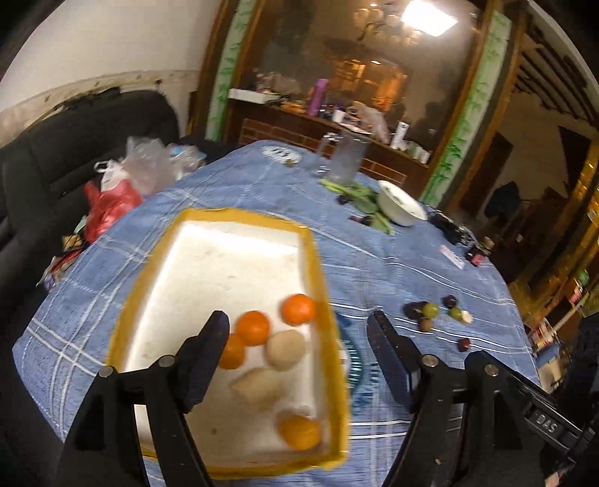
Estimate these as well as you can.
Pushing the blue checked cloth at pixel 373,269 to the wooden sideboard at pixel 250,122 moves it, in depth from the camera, farther
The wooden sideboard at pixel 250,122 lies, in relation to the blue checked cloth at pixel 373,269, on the left side of it in the image.
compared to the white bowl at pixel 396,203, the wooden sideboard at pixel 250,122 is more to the left in this shot.
